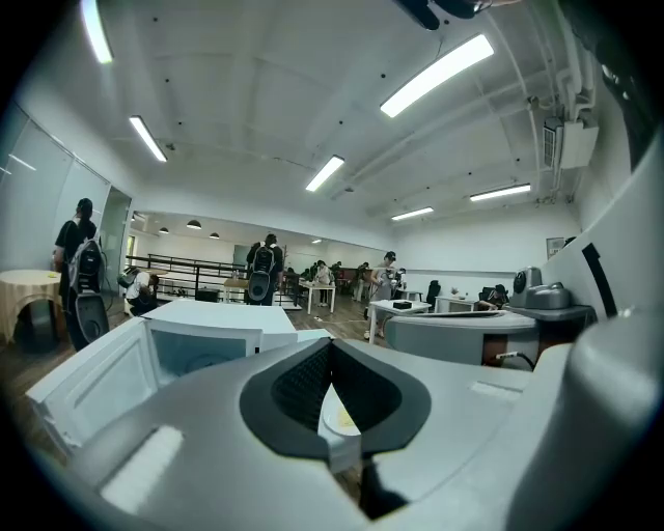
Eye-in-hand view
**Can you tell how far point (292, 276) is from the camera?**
4.48 m

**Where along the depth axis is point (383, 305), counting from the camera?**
2.20 m

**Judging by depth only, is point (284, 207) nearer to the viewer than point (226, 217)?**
nope

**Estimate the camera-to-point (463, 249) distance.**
3.71 m

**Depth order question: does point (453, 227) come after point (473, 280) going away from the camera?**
yep

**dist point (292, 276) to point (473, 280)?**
5.17 m

